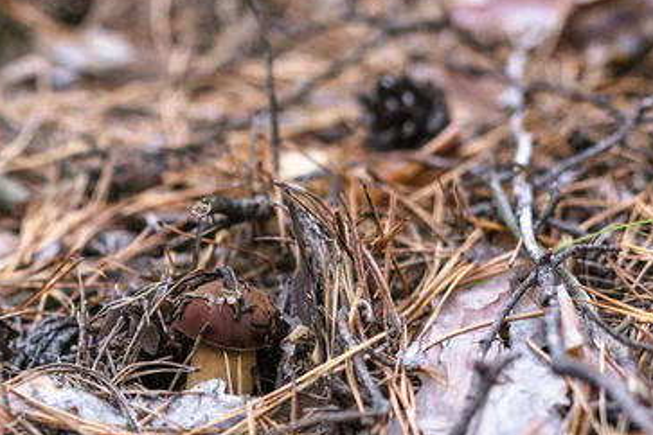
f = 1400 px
farther of the pine cone at (403,114) and the mushroom ... pine cone
the mushroom stem observed depth (cm) ... 53.0
the surface at (398,313) observed depth (cm) ... 53.7
the surface at (432,257) observed depth (cm) ... 57.4
the surface at (621,358) depth from viewpoint (cm) ... 48.9
